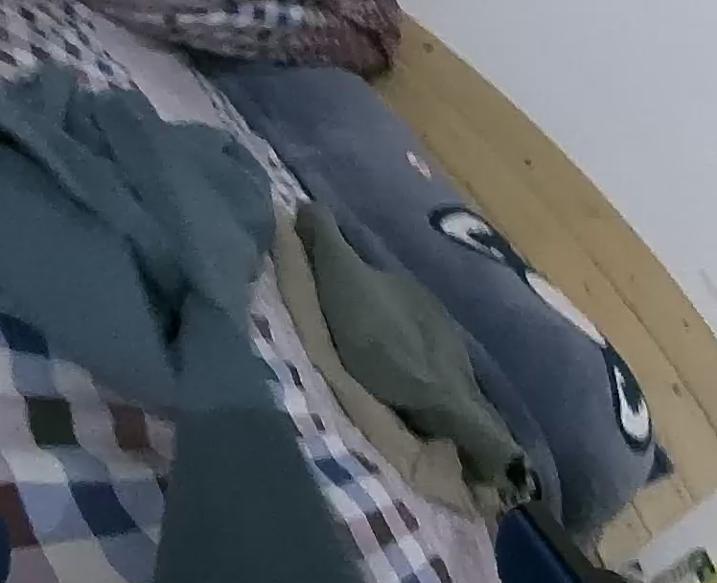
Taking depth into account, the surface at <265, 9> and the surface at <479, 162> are 499 mm apart.
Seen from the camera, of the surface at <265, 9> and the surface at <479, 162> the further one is the surface at <479, 162>.
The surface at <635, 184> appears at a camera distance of 1036 mm.
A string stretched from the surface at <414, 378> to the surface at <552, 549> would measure 365 mm.
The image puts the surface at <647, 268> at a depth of 970 mm.
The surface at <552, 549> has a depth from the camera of 91 mm.
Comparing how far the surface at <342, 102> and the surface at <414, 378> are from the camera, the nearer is the surface at <414, 378>.
